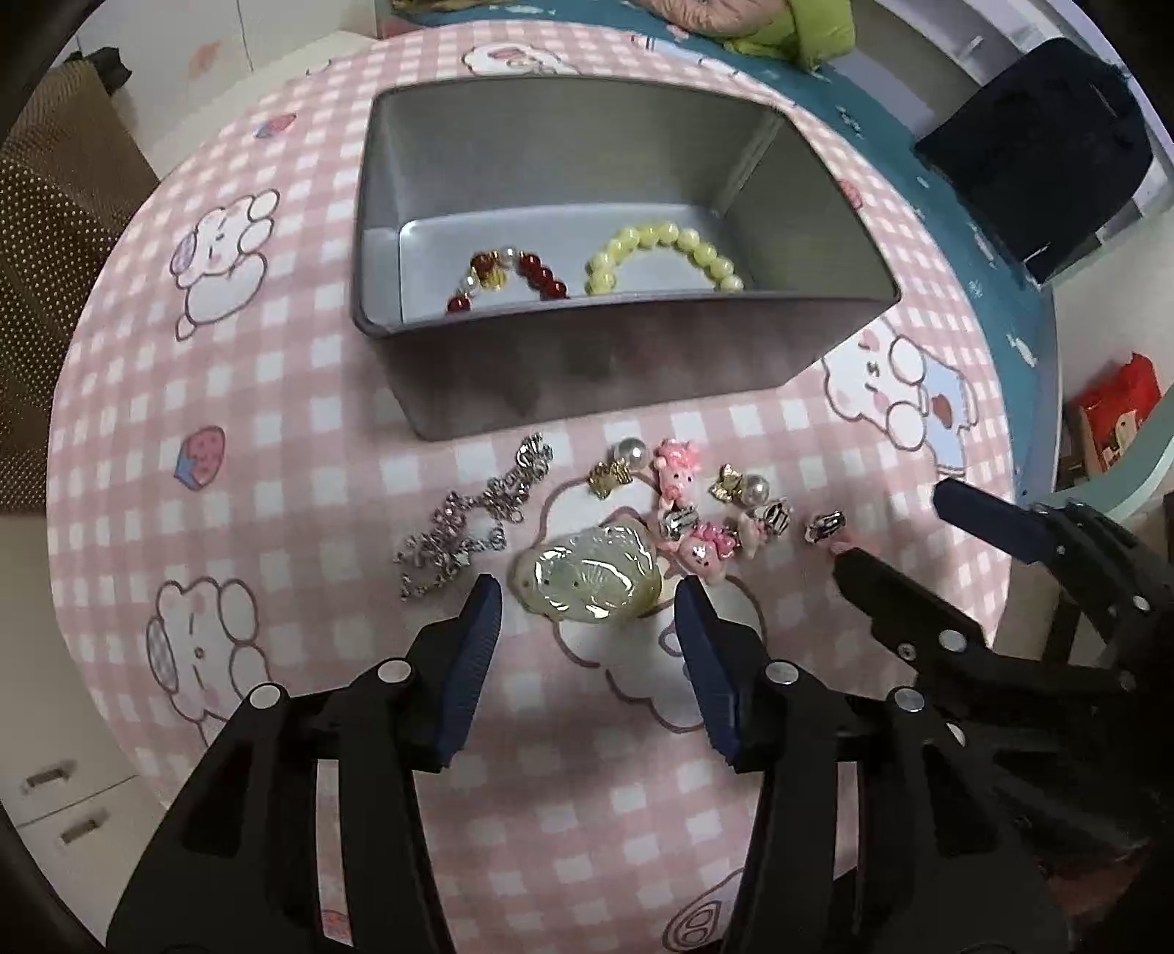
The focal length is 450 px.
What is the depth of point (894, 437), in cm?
17.3
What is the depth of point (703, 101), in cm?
11.4
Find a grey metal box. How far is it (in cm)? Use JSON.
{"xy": [587, 367], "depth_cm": 10.9}
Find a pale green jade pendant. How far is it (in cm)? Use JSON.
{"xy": [587, 578], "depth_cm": 13.1}
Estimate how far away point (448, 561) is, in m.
0.128
